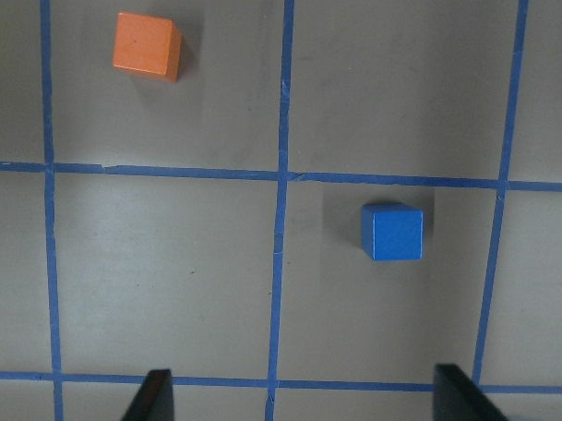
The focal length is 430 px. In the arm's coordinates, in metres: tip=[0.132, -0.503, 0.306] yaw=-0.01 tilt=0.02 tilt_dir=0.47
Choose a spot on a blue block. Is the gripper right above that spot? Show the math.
Blue block: at (392, 225)
Going straight down, the gripper lands at: (275, 246)
Offset right in the picture ~ 0.112 m
Offset up in the picture ~ 0.025 m
Picture right, in the arm's axes = (cos(yaw), sin(yaw)) = (cos(-0.01), sin(-0.01)) = (1.000, -0.010)
Picture up, in the arm's axes = (-sin(yaw), cos(yaw)) = (0.010, 1.000)
Move = offset right * picture right + offset up * picture up = 0.112 * (1.000, -0.010) + 0.025 * (0.010, 1.000) = (0.112, 0.024) m
Target = tip + move = (0.132, -0.503) + (0.112, 0.024) = (0.244, -0.479) m
Length of the move = sqrt(0.112**2 + 0.024**2) = 0.115 m
Lined up (within 0.02 m)? 0.115 >= 0.02, so no
